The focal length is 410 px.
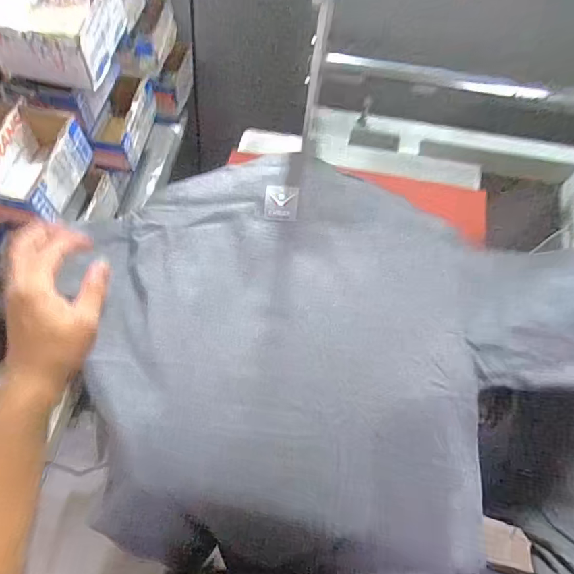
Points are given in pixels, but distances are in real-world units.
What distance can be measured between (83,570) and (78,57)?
3.472ft

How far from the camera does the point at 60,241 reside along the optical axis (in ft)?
1.154

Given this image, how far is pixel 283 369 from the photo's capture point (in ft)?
1.642

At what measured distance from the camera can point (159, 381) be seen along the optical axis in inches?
19.93

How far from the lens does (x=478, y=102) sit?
89.3 cm

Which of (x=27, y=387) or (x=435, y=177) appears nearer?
(x=27, y=387)

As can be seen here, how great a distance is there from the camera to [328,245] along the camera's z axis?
0.539 meters

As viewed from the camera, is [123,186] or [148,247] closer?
[148,247]

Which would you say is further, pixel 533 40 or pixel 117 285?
pixel 533 40

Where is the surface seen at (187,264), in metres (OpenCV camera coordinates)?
(-0.139, -0.030, 0.560)

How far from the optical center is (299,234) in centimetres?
54.3

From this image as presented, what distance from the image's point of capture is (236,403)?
0.495 metres

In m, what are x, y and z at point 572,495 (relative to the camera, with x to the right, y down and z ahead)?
(0.357, 0.266, 0.542)

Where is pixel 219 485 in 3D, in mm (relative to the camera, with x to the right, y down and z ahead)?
(-84, 246, 479)

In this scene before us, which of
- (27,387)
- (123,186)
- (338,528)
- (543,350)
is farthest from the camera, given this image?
(123,186)

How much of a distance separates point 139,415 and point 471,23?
936 mm

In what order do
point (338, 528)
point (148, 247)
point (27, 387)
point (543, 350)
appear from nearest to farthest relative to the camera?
point (27, 387) → point (338, 528) → point (543, 350) → point (148, 247)

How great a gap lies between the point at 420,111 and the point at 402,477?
75.1 centimetres

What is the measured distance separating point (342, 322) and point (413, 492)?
0.685 ft

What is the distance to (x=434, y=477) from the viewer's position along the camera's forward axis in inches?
18.59

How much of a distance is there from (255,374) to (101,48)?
51.4cm

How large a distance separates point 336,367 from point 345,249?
149 millimetres

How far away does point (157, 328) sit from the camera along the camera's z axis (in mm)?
539
